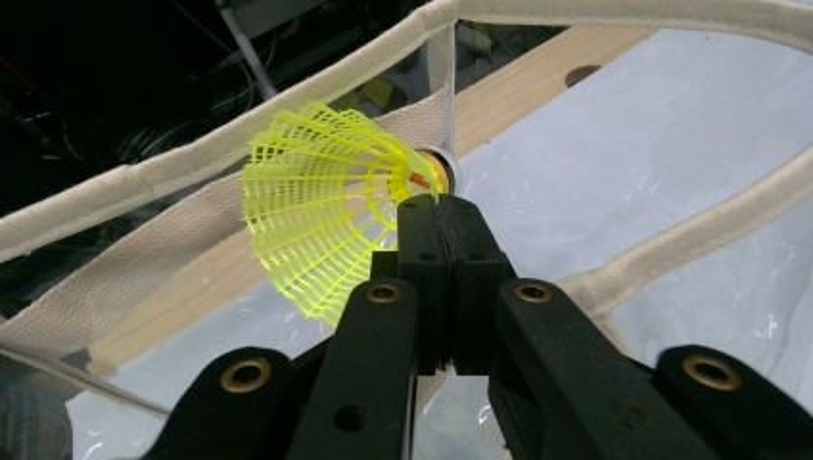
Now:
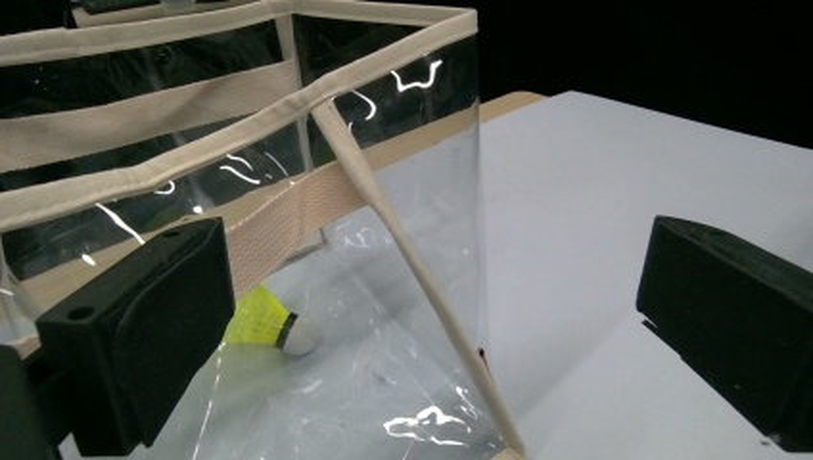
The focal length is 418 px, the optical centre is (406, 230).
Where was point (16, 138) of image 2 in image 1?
[103, 286]
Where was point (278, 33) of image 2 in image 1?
[429, 53]
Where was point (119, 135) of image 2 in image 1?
[219, 227]
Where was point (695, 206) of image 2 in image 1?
out of view
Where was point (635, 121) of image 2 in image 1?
out of view
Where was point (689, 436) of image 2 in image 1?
out of view
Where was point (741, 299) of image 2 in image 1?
on the gripper
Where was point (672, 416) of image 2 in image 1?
out of view
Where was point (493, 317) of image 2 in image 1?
hidden
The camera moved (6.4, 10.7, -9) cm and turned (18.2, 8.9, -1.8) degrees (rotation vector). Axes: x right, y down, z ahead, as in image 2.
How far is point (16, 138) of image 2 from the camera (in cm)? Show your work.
In image 1: (103, 286)
Lens distortion: small
With the camera's turn undone = (103, 286) rotated by (-18.2, -8.9, 1.8) degrees = (-57, 440)
Parallax in y = 440 - 138 = 302 px
Pixels from centre = 440 - 230 = 210 px
Depth = (focal length × move down - pixels from centre × move ahead) / parallax = (418 × 10.7 - 210 × (-9)) / 302 = (4472.6 - (-1890)) / 302 = 6362.6 / 302 = 21.1 cm
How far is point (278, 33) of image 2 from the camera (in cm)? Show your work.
In image 1: (429, 53)
Lens distortion: small
With the camera's turn undone = (429, 53) rotated by (-18.2, -8.9, 1.8) degrees = (367, 195)
Parallax in y = 195 - 33 = 162 px
Pixels from centre = 195 - 230 = -35 px
Depth = (focal length × move down - pixels from centre × move ahead) / parallax = (418 × 10.7 - (-35) × (-9)) / 162 = (4472.6 - 315) / 162 = 4157.6 / 162 = 25.7 cm
